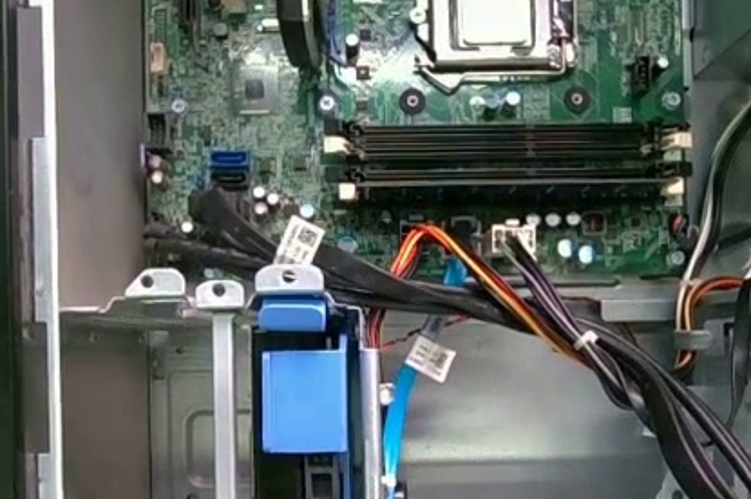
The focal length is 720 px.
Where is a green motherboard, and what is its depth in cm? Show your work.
Pixel: (228, 96)
Edge pixels: (147, 94), (683, 94)
Span in pixels = 683 - 147 = 536 px
Actual span ≈ 24.2 cm
Distance = focal length * actual span / span in pixels = 720 * 24.2 / 536 = 32.5 cm
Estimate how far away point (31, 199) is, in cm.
17.0
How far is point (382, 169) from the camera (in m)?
0.317
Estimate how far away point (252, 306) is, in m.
0.186
